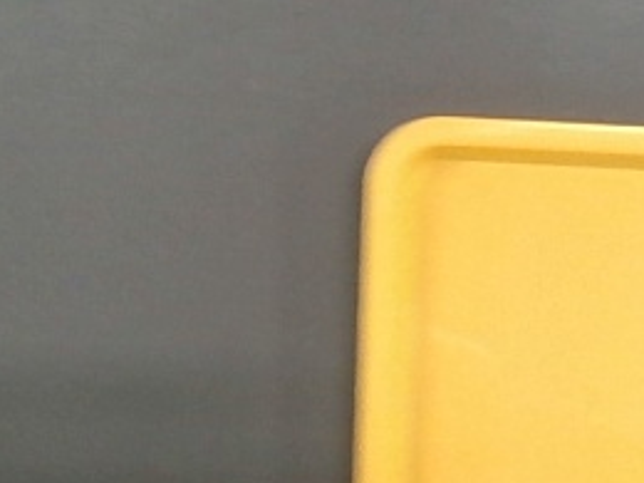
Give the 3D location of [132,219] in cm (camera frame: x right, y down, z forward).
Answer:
(-10.4, -1.1, 55.1)

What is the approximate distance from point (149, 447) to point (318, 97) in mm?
225

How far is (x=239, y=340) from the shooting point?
0.552 m

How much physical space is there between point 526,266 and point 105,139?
242 millimetres

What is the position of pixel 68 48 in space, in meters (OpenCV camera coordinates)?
(-0.135, -0.103, 0.543)

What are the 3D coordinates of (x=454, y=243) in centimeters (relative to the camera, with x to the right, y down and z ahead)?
(7.4, 0.2, 52.5)

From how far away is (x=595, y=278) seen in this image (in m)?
0.518

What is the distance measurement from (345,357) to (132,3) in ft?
0.734

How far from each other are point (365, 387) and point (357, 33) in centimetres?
18.9

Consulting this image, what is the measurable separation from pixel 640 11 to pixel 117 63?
281mm

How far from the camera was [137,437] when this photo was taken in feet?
1.864

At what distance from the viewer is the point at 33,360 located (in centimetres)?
57.0

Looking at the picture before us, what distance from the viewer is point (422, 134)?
0.494m

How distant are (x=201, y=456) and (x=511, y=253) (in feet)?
0.709

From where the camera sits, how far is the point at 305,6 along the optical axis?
52.3cm

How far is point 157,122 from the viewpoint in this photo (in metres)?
0.542

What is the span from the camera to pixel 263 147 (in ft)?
1.756

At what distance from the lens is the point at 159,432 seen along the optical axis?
56.6 centimetres
